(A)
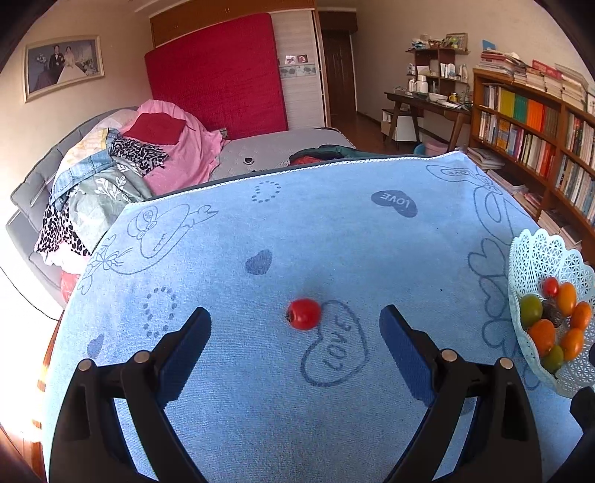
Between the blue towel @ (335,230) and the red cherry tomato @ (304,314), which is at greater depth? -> The blue towel
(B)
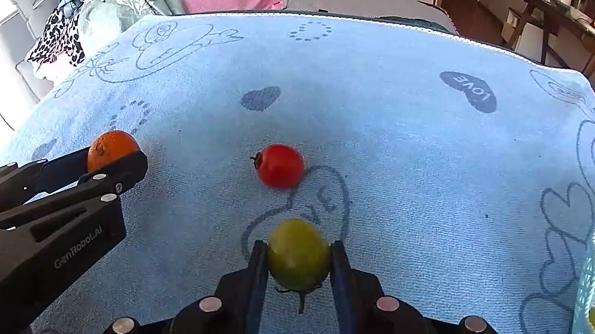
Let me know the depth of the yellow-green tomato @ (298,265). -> ~10.7 centimeters
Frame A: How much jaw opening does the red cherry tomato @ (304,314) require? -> ~3.0 centimeters
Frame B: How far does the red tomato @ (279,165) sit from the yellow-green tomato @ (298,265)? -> ~8.0 centimeters
